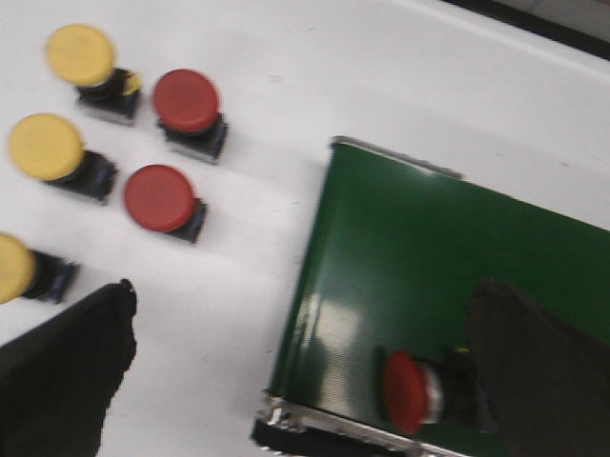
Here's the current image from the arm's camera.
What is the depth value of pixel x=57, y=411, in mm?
73 mm
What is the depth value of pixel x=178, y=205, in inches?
9.9 in
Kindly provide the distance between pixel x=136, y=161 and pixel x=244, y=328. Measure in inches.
5.4 in
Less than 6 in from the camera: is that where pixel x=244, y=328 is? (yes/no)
no
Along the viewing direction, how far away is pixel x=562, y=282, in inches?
11.0 in
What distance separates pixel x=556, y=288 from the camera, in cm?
27.7 cm
